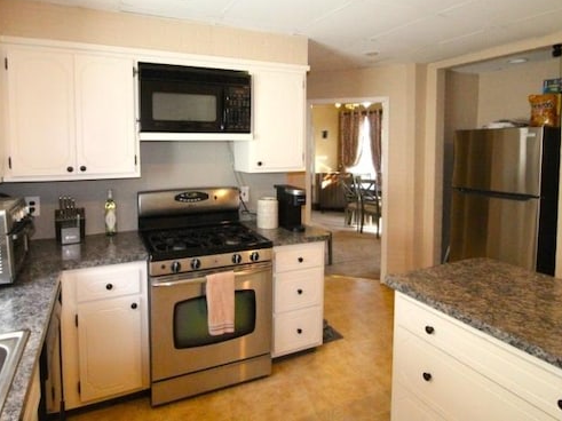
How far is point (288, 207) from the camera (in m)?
2.72
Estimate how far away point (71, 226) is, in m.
2.29
